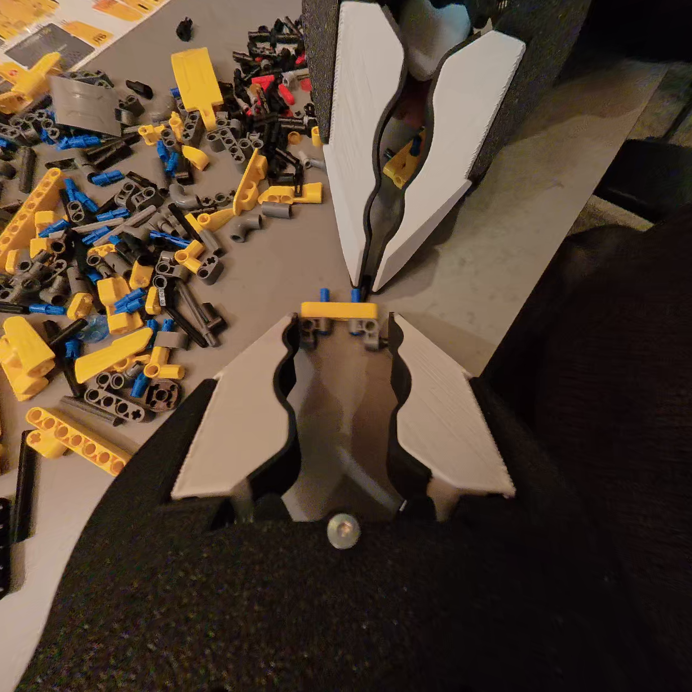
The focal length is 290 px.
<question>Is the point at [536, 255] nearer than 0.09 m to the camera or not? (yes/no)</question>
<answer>No.</answer>
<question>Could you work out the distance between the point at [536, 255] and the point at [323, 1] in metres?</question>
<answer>Approximately 0.15 m.</answer>
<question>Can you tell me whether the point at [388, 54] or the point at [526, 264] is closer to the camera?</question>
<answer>The point at [388, 54].</answer>
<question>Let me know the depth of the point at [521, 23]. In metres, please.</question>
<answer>Approximately 0.09 m.</answer>
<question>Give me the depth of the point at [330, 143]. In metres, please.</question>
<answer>Approximately 0.12 m.</answer>
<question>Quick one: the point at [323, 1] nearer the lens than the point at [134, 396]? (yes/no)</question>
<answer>Yes.</answer>
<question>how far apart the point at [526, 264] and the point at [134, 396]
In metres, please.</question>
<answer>Approximately 0.22 m.</answer>
